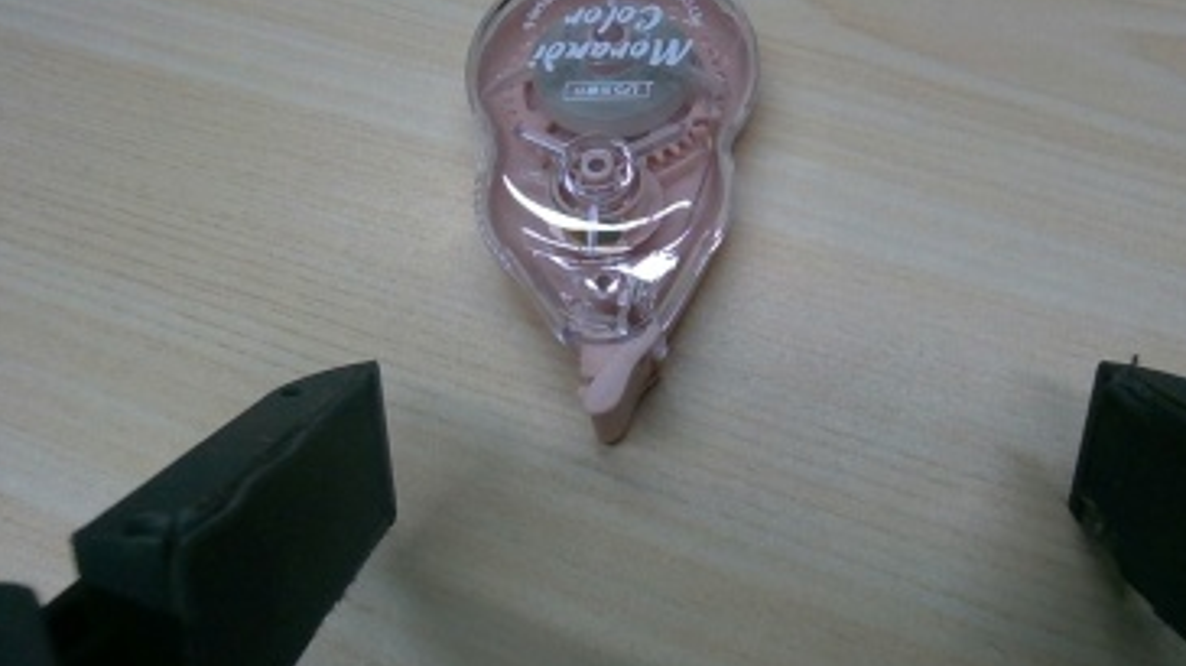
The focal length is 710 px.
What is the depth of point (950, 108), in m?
0.133
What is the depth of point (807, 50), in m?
0.141
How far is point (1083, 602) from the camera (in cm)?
9.5
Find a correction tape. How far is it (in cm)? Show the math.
Position in the image: (615, 43)
Endpoints: (482, 169), (725, 217)
Span in pixels = sqrt((725 - 482)**2 + (217 - 169)**2) = 248 px
True span ~ 4.0 cm
Distance from the camera = focal length * true span / span in pixels = 710 * 4.0 / 248 = 11.5 cm
